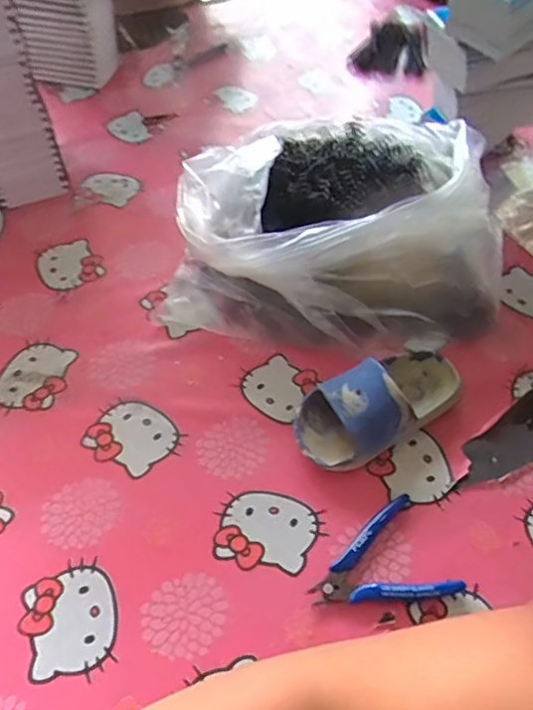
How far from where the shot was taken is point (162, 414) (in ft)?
1.858

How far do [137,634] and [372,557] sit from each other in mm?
201

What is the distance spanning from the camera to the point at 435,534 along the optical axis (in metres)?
0.493

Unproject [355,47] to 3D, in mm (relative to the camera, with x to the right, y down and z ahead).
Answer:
(157, -542, 1000)

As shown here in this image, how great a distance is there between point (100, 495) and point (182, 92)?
2.292 feet

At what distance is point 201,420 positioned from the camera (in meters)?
0.563

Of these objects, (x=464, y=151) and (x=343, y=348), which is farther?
(x=464, y=151)

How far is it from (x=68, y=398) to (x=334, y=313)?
28.5 centimetres

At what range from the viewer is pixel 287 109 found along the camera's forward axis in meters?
0.898

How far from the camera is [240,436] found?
553 mm

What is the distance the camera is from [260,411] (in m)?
0.568

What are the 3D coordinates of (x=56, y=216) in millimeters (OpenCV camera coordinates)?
(-274, -181, 739)

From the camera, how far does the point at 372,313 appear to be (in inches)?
23.00

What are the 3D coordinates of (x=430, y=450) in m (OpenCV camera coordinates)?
(0.155, 0.091, 0.539)

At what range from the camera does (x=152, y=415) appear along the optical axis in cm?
56.4

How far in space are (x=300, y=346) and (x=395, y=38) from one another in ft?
2.394

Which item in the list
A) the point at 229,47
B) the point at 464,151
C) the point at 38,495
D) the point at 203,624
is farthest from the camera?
the point at 229,47

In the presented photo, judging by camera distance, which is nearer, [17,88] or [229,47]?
[17,88]

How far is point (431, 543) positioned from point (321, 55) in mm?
856

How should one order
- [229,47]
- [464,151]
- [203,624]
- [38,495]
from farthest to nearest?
[229,47]
[464,151]
[38,495]
[203,624]

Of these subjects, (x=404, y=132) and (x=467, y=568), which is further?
(x=404, y=132)

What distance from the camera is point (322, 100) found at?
0.908 metres

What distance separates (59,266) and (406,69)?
695mm
